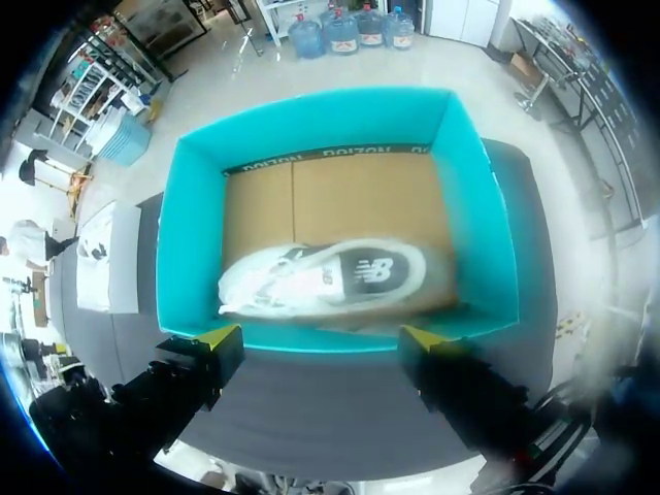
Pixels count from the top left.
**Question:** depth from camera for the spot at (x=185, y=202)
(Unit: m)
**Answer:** 0.272

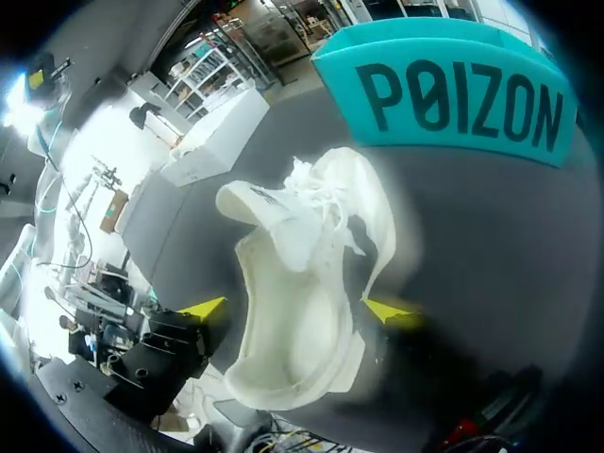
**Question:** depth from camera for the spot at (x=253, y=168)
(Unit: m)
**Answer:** 0.422

